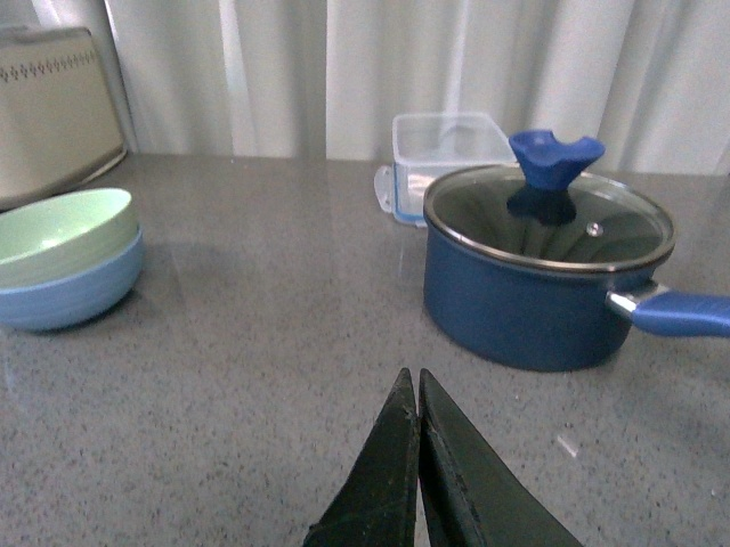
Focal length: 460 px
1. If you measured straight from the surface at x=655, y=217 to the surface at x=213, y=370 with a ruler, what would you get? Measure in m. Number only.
0.321
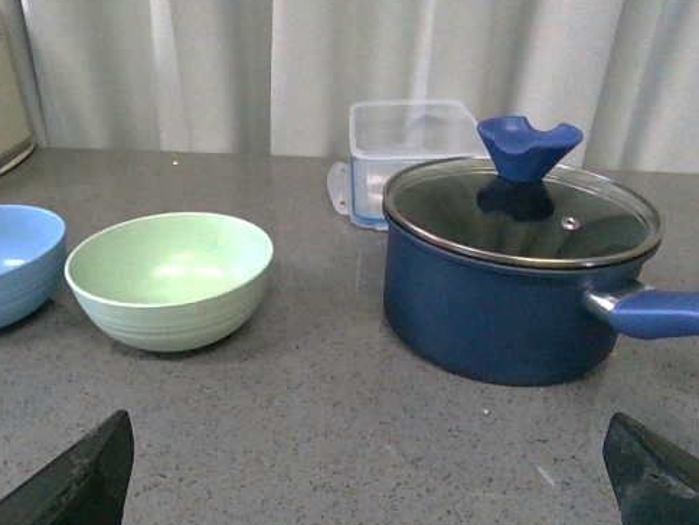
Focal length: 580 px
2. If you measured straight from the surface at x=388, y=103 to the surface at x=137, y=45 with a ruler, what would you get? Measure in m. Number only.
0.319
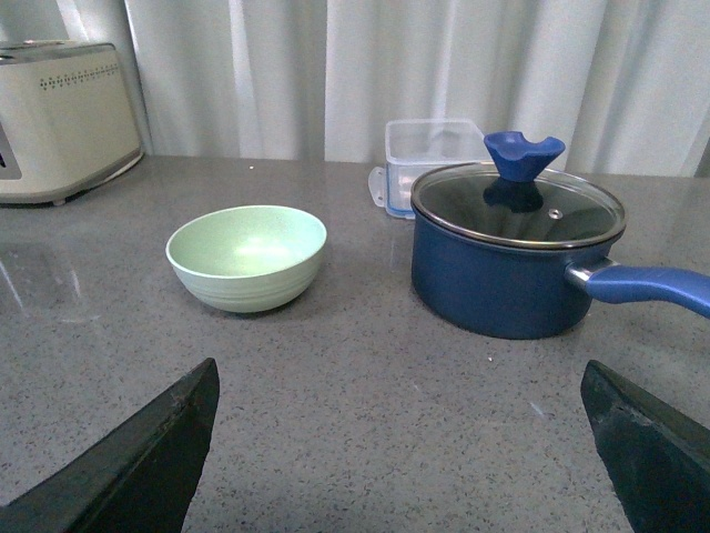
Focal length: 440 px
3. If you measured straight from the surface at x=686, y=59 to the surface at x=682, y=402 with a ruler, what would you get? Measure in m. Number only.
0.556
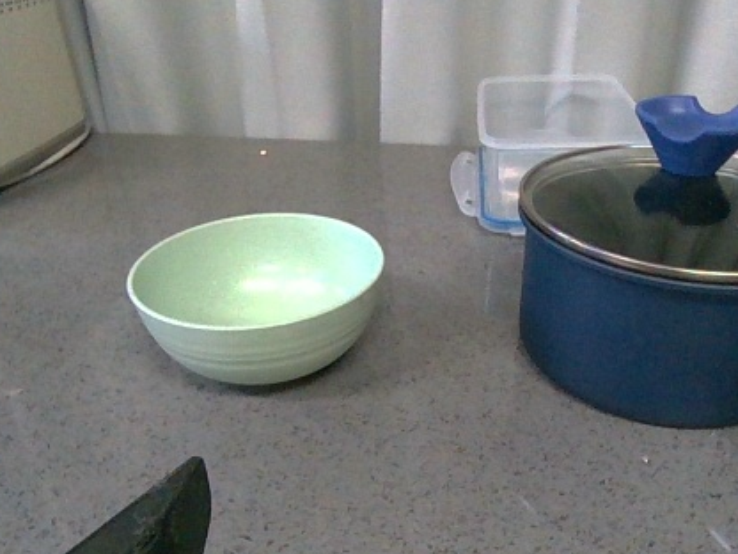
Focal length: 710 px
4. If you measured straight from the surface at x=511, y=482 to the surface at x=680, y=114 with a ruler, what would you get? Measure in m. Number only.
0.200
